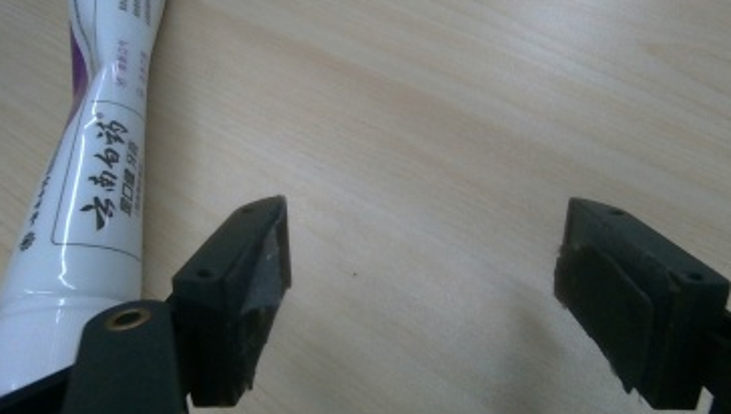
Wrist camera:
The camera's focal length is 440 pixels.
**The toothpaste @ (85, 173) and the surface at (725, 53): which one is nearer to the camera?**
The toothpaste @ (85, 173)

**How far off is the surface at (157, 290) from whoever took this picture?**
13.1 cm

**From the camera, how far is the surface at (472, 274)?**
12.6 cm

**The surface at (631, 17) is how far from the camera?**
16.6 cm

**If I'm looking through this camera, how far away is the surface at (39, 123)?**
16.8 cm

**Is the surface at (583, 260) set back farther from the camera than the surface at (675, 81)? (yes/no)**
No

